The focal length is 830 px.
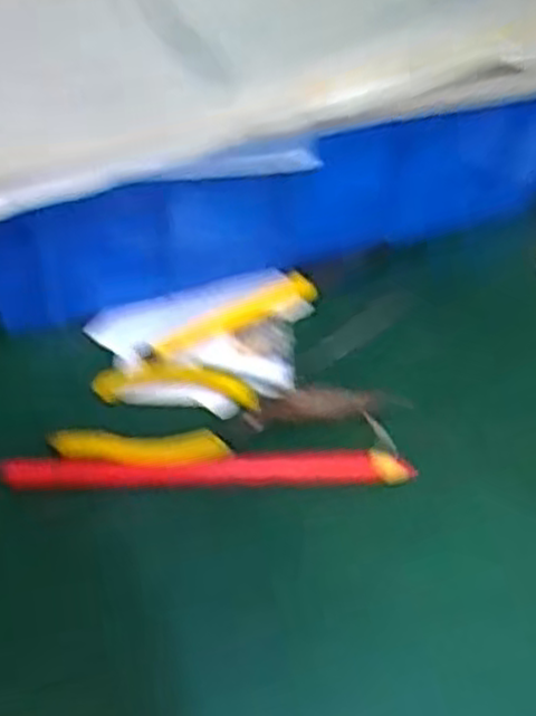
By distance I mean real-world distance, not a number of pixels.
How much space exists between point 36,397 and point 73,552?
0.291 feet

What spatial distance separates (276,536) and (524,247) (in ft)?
0.635

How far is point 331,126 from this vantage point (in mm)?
329

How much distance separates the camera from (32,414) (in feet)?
1.255

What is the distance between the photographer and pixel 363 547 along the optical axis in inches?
13.03

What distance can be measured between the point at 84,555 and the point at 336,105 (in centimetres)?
20.3

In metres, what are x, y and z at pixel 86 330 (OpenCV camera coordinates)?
(-0.084, -0.013, 0.381)

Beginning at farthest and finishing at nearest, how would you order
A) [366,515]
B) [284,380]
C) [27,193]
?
1. [284,380]
2. [366,515]
3. [27,193]

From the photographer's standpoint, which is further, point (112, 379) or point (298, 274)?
point (298, 274)

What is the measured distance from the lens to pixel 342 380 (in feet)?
1.190

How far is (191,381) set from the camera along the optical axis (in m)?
0.363

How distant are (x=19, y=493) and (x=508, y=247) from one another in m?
0.258

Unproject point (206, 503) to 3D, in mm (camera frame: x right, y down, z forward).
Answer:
(-25, 59, 331)

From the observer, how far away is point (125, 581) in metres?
0.328

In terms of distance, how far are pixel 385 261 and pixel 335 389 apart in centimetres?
7.6

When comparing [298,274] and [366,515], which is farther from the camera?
[298,274]

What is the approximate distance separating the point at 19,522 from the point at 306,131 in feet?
0.632

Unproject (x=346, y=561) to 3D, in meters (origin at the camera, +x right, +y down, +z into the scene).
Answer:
(0.031, 0.082, 0.330)

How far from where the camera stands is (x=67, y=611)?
326 mm

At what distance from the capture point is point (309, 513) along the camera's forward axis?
13.04 inches

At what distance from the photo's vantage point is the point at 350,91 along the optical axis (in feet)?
1.078

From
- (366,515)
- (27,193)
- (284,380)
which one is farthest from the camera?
(284,380)

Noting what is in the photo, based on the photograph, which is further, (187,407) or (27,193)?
(187,407)
